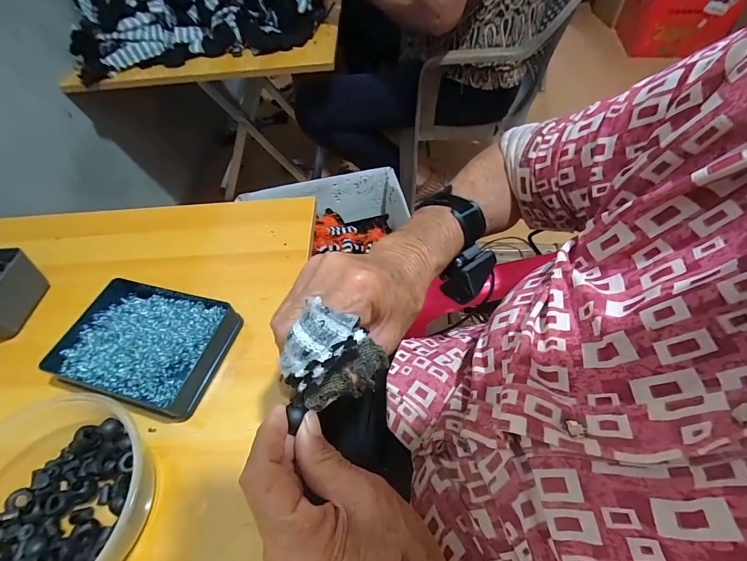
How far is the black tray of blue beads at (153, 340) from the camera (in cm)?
34.4
